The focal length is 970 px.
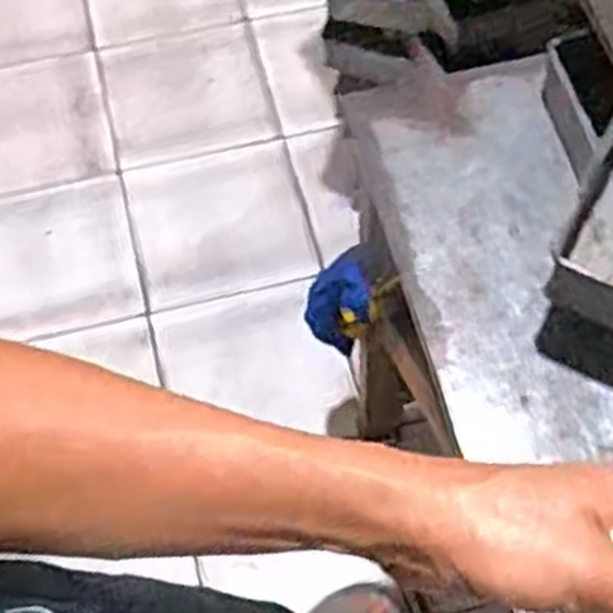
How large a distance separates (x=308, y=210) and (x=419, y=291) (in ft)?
3.337

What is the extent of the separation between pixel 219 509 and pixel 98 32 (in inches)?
67.61

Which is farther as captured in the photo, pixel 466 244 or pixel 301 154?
pixel 301 154

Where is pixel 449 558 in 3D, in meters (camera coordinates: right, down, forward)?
(0.054, 0.094, 0.356)

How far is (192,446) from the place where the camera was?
1.228 feet

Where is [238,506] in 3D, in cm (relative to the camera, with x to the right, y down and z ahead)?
(-2.5, 7.7, 37.1)

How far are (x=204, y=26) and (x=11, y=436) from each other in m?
1.659

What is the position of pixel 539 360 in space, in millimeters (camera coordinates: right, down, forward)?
(185, 43, 756)

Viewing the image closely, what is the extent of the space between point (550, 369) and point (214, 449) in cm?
44.3

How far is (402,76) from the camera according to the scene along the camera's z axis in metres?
1.270

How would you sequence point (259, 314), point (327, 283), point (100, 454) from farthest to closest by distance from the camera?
point (259, 314) > point (327, 283) > point (100, 454)

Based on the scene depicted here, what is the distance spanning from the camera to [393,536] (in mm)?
363

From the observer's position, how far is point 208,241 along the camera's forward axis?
1.826 meters

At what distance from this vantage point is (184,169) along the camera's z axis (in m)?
1.843

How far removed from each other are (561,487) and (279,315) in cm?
126.9

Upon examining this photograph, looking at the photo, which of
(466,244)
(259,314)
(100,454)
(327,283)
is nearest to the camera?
(100,454)

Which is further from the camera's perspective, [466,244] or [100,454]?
[466,244]

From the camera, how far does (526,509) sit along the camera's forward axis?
35.7 centimetres

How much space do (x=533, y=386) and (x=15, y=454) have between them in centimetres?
48.5

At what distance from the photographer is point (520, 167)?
0.842 meters

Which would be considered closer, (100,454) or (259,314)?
(100,454)

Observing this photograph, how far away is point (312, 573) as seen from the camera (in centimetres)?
131.5

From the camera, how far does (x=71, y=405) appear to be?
0.378 metres
